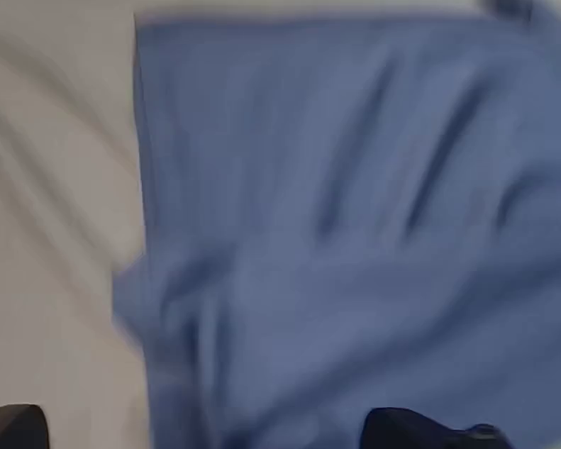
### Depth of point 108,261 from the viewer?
About 0.195 m from the camera.

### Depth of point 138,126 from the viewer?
About 0.251 m from the camera.

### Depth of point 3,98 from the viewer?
About 0.265 m from the camera.

